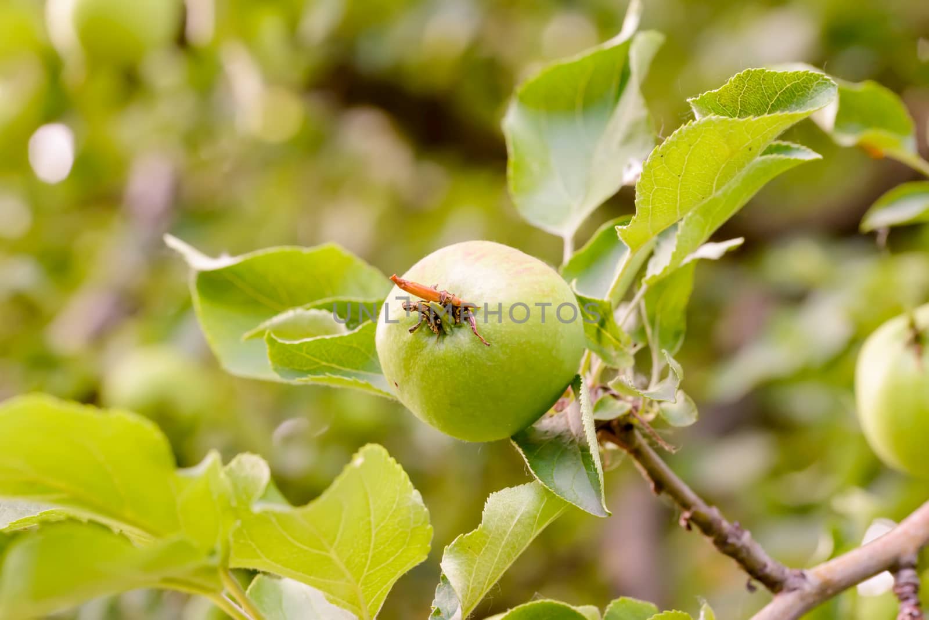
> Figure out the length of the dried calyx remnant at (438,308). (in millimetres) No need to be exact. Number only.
25
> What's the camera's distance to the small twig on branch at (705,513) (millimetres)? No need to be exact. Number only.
321
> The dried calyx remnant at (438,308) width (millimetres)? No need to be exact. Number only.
11
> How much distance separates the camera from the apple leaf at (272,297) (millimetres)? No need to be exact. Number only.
344
